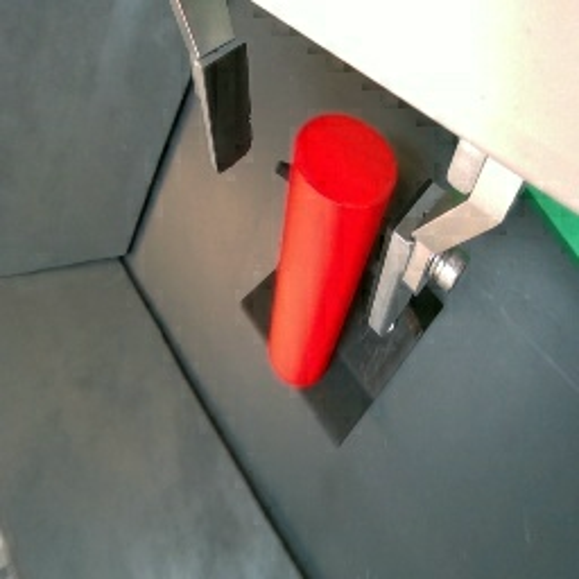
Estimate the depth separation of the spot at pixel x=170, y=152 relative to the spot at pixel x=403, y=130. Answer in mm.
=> 127 mm.
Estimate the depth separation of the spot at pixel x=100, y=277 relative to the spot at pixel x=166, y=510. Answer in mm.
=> 89 mm.
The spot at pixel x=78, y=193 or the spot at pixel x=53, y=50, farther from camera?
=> The spot at pixel x=78, y=193.
